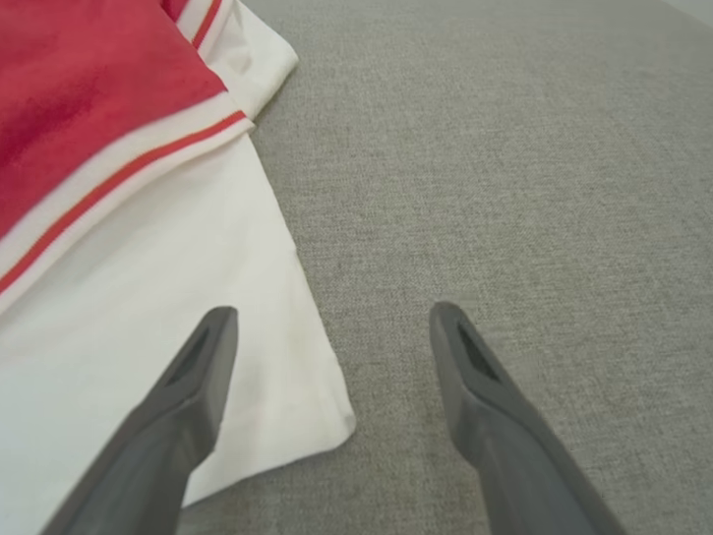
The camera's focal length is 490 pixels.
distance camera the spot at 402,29 11.6 inches or so.
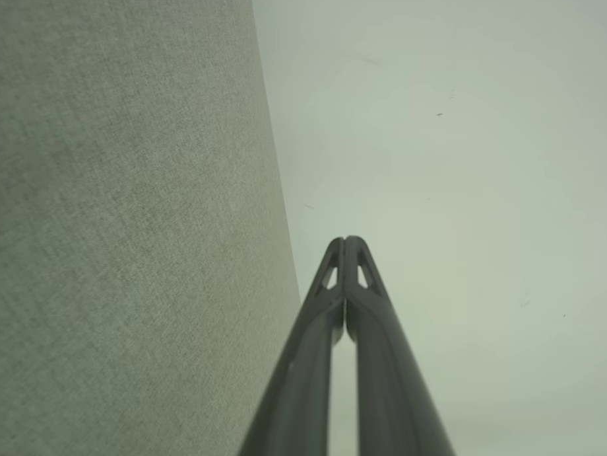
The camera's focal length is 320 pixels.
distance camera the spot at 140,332 7.5 inches or so.
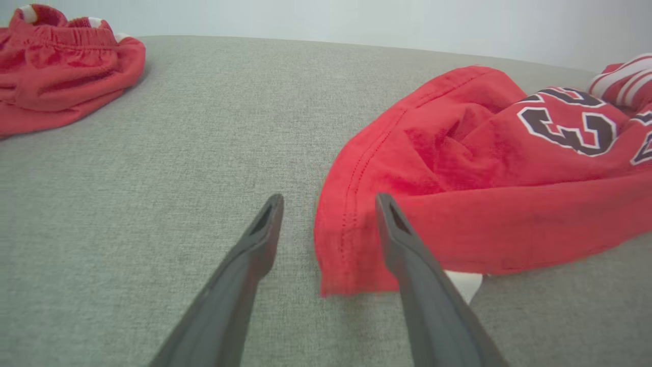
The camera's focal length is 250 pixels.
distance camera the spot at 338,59 11.9 inches or so.
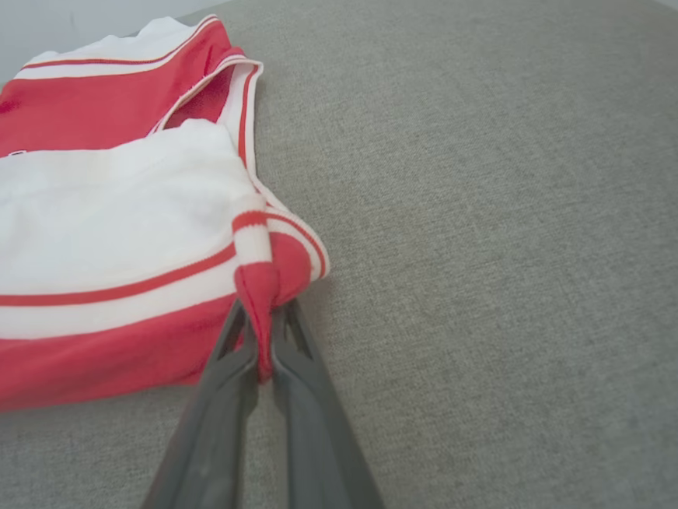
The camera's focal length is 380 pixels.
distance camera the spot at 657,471 4.5 inches or so.
